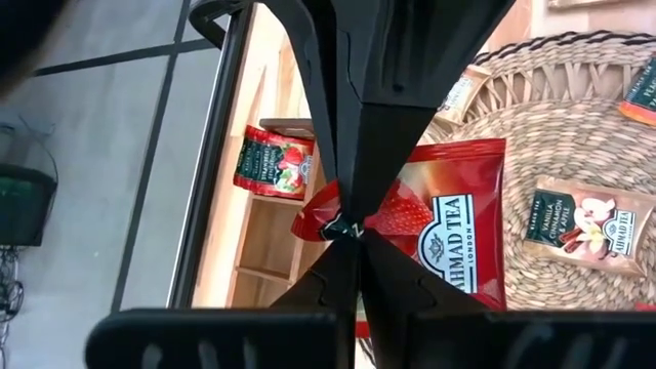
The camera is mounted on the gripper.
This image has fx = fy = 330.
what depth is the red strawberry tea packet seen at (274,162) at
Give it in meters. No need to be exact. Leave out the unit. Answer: 0.34
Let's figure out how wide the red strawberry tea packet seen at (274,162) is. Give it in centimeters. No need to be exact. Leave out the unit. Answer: 7
